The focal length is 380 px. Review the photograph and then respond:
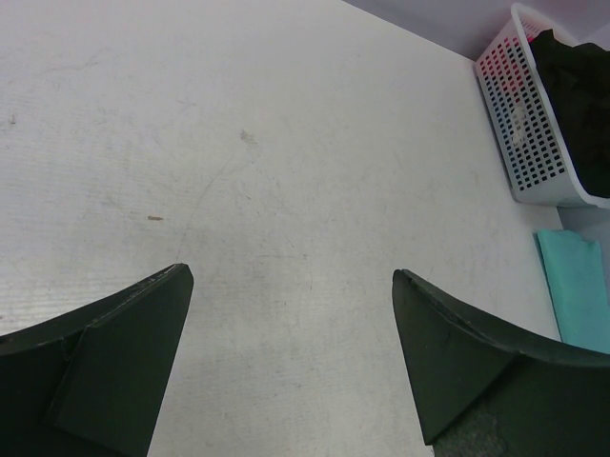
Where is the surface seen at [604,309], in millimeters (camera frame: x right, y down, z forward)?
(519, 132, 637)

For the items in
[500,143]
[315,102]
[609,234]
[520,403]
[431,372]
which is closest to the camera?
[520,403]

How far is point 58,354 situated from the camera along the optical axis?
7.1 centimetres

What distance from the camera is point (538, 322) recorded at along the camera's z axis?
0.554 meters

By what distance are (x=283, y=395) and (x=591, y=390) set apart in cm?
30.7

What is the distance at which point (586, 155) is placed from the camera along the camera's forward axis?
1.814 ft

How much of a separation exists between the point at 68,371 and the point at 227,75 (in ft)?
1.225

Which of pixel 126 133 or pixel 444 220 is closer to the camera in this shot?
pixel 126 133

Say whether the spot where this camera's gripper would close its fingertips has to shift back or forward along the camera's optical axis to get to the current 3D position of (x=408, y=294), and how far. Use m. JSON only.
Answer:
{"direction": "back", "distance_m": 0.022}

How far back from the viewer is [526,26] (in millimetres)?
627

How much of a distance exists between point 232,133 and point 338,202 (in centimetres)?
13.7

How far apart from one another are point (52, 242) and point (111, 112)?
0.400 feet

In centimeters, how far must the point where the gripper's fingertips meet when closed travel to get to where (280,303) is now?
20.5

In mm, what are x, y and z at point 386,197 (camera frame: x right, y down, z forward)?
(103, -44, 463)

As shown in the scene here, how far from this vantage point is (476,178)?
57.8cm

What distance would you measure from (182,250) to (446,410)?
26.4cm

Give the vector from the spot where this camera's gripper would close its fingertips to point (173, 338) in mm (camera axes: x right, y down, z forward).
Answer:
(-41, 21, -16)

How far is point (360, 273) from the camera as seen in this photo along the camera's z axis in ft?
1.334

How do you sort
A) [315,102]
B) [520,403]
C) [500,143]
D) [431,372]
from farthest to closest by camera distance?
[500,143], [315,102], [431,372], [520,403]

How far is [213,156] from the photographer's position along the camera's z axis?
1.169 ft

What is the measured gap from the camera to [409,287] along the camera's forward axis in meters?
0.128

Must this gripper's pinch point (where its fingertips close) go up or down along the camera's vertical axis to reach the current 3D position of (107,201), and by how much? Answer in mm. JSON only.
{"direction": "up", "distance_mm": 42}

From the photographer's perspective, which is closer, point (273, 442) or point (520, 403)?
point (520, 403)

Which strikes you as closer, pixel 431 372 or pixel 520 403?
pixel 520 403

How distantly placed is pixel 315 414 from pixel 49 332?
0.297 metres

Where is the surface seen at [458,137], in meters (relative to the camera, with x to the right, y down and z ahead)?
(0.245, -0.150, 0.587)

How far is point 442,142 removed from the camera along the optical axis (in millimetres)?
560
